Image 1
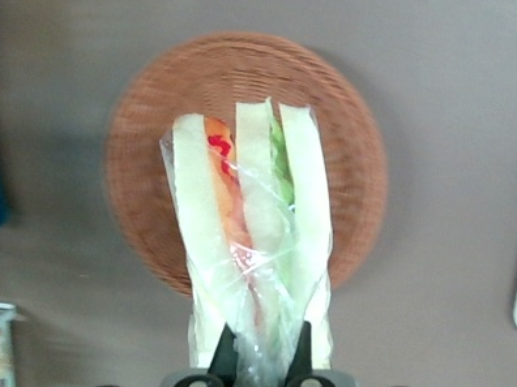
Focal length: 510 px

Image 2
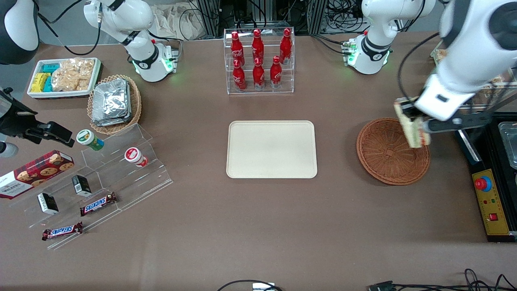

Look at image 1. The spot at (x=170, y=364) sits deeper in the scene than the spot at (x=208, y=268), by 50.5 cm.
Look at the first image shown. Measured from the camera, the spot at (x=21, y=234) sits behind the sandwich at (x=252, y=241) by 50.4 cm.
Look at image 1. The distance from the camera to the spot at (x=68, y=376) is 70.4 cm.
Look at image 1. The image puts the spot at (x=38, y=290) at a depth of 67.9 cm.
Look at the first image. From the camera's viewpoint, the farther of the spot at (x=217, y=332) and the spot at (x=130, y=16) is the spot at (x=130, y=16).
